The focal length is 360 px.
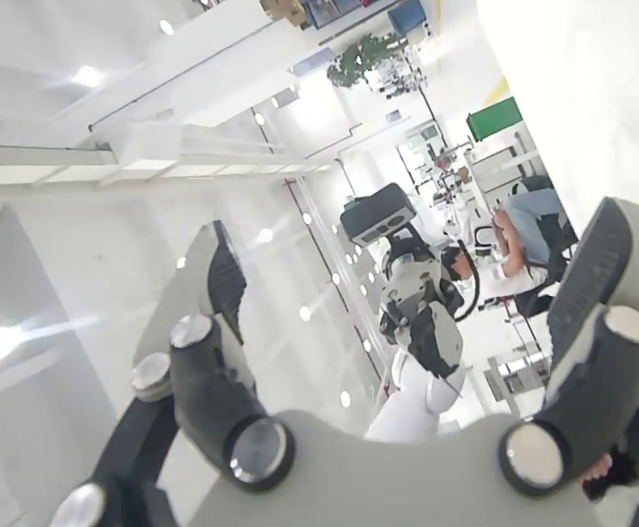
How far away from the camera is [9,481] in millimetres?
4654

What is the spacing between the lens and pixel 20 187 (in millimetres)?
5109

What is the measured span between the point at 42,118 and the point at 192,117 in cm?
160.3

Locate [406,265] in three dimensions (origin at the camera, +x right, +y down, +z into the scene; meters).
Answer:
(0.097, 0.000, 0.385)

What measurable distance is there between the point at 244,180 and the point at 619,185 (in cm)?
706.9

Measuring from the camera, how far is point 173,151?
561.5 cm

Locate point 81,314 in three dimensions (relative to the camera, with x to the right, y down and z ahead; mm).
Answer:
(-2743, 506, 5316)

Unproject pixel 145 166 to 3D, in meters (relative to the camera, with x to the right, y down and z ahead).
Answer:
(-2.439, -1.499, 5.754)

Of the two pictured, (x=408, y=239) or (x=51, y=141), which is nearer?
(x=408, y=239)

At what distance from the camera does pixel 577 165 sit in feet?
1.353

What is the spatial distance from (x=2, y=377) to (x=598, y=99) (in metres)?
5.767

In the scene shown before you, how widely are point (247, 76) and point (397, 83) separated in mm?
2326

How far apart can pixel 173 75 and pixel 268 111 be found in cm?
164.3

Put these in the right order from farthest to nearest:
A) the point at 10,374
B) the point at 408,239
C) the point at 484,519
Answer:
the point at 10,374 > the point at 408,239 > the point at 484,519

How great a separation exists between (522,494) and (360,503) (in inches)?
0.93

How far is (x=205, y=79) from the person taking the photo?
5324 millimetres

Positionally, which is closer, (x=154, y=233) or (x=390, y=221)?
(x=390, y=221)

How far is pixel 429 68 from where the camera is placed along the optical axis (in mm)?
5056

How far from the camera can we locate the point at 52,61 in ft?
15.757

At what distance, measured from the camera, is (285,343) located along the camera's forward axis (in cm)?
649.6

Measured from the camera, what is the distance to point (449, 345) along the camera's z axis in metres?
0.298

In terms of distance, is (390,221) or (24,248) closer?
(390,221)

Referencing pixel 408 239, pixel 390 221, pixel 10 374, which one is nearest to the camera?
pixel 390 221
